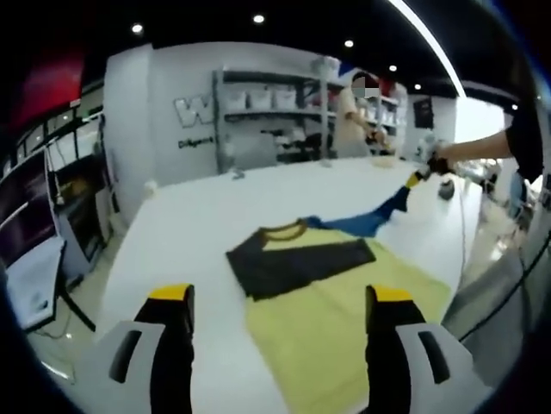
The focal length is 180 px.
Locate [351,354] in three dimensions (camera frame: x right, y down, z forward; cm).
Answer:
(10.4, 21.2, 18.5)

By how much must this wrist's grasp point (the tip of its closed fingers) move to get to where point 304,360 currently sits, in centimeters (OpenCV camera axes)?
(3.7, 16.2, 6.4)

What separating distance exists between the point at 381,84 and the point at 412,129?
4.796ft

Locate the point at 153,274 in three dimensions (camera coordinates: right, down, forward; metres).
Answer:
(-0.292, 0.156, 0.332)

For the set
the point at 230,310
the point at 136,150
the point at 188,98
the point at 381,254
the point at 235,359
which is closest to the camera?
the point at 235,359

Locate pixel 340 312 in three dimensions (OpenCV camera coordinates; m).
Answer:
(0.102, 0.176, 0.259)

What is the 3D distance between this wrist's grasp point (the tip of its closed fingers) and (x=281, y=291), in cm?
21.0

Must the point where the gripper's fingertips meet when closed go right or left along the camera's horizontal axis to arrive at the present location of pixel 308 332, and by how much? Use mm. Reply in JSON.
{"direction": "right", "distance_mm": 47}

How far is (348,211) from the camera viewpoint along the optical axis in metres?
0.597

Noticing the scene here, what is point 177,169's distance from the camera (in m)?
2.354

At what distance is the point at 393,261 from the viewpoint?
354 mm

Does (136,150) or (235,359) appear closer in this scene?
(235,359)

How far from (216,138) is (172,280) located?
256.7 cm

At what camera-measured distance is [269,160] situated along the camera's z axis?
6.603 ft

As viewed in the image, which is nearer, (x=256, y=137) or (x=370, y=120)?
(x=256, y=137)

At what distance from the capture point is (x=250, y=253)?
0.410 metres

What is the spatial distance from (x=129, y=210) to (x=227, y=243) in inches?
97.79

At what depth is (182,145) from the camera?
227.3cm

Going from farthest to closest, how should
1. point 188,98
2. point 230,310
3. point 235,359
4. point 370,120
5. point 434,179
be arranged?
point 370,120 > point 188,98 > point 434,179 > point 230,310 > point 235,359

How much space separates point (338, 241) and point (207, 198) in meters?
0.559

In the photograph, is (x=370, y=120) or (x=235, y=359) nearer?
(x=235, y=359)

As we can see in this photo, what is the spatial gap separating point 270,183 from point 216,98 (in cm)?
217.9

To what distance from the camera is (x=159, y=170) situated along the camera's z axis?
86.78 inches

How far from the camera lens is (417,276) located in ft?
0.975

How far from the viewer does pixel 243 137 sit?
186.3cm

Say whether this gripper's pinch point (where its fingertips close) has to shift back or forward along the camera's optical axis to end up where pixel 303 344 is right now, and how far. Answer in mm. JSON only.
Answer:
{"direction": "forward", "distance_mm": 88}

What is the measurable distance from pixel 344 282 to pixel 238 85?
289.4 centimetres
